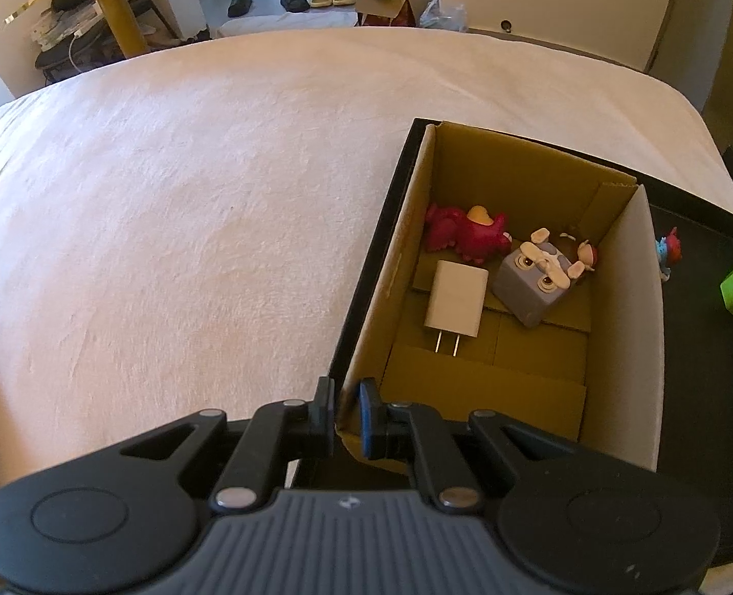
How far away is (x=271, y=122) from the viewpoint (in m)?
0.369

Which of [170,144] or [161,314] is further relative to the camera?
[170,144]

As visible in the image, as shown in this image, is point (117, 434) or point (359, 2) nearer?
point (117, 434)

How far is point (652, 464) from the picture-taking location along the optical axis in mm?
115

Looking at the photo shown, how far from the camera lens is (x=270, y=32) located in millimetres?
475

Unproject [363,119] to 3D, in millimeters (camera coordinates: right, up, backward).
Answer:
(-1, 181, -361)

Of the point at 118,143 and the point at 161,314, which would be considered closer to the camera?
the point at 161,314

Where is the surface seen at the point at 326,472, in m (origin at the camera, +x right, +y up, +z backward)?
(-0.023, -0.104, -0.209)

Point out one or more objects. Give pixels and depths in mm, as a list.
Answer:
- brown cardboard box (630, 281): 191 mm
- red dragon toy (466, 232): 249 mm
- white bed (175, 209): 322 mm
- white charger plug (456, 299): 234 mm

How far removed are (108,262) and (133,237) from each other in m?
0.035

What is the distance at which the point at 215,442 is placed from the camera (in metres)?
0.076

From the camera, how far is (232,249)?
0.964 ft

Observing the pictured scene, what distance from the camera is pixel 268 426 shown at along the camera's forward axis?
0.280 ft

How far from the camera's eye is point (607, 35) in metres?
0.977

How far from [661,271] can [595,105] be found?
0.254 m

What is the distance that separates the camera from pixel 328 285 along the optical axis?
10.78 inches

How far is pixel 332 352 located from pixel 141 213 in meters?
0.245

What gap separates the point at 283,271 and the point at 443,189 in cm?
13.2
